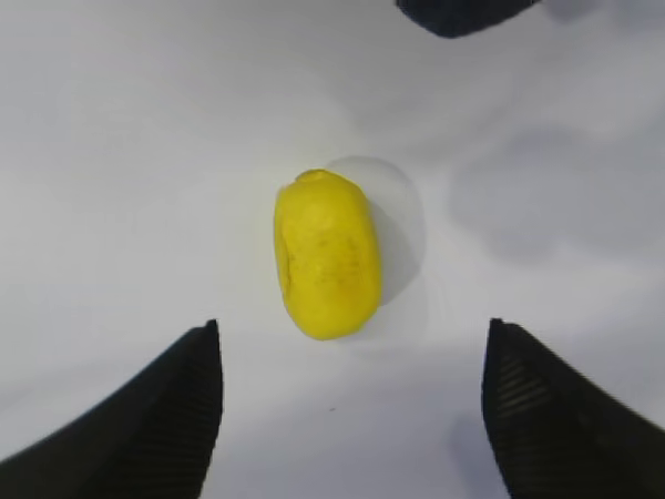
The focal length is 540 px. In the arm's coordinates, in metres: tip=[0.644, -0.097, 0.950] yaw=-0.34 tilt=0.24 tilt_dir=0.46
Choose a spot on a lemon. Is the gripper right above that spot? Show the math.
Lemon: pixel (328, 256)
Where the gripper would land: (310, 258)
Gap right in the picture ≈ 0.007 m
Gap up in the picture ≈ 0.000 m
Picture right, in the arm's axes = (cos(yaw), sin(yaw)) = (cos(-0.34), sin(-0.34)) = (0.943, -0.333)
Picture up, in the arm's axes = (-sin(yaw), cos(yaw)) = (0.333, 0.943)
Move = gap right · picture right + gap up · picture up = 0.007 · (0.943, -0.333) + 0.000 · (0.333, 0.943) = (0.007, -0.002) m
New position = tip + move = (0.644, -0.097) + (0.007, -0.002) = (0.651, -0.099) m
Distance to move = √(0.007² + (-0.002)²) = 0.007 m
Lined up (within 0.02 m)? 0.007 < 0.02, so yes
